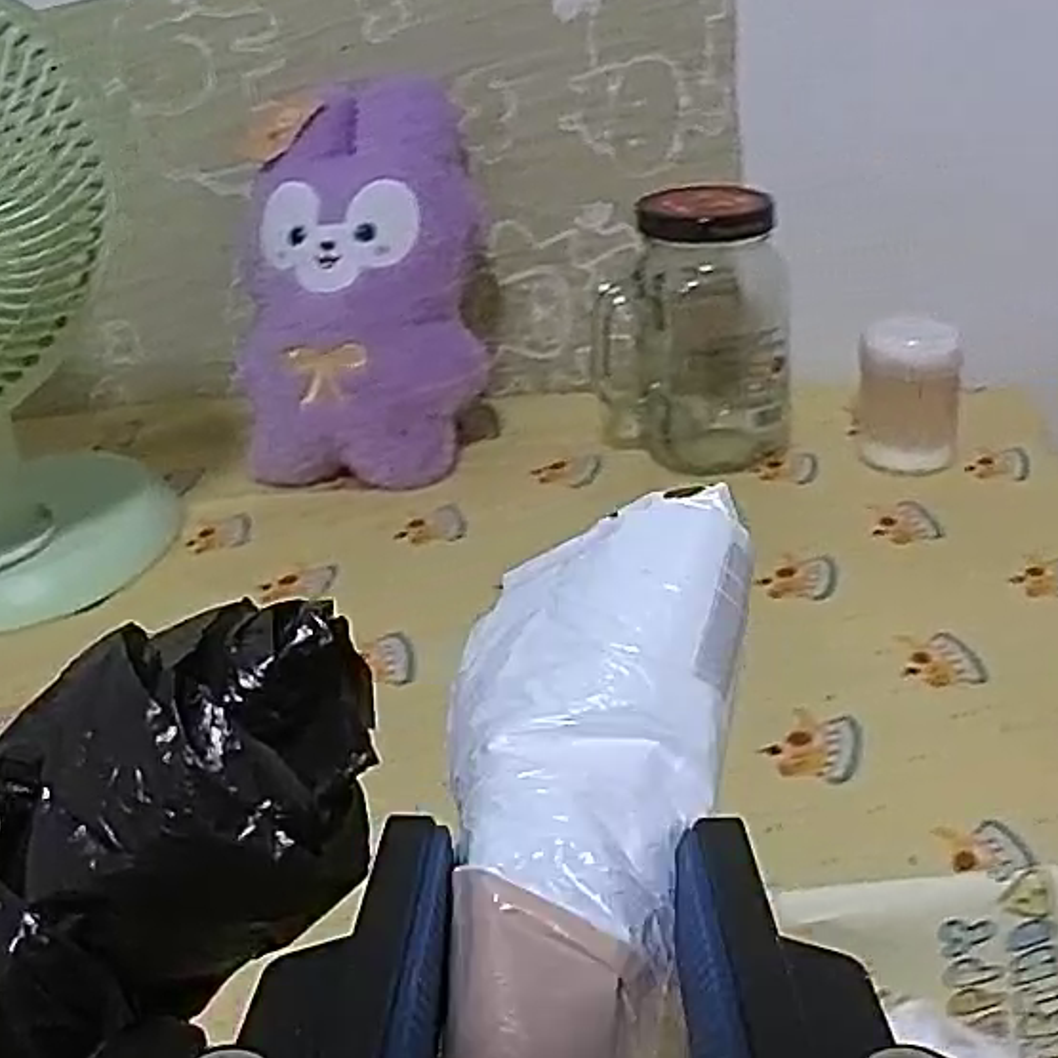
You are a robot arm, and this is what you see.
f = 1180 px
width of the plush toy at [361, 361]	123 millimeters.
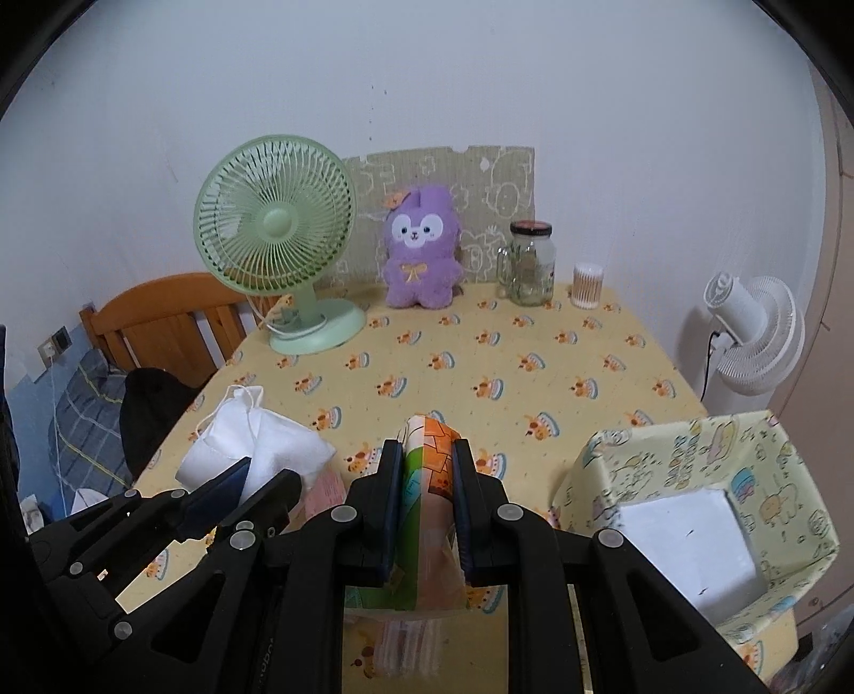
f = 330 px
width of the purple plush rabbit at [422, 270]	122 millimeters.
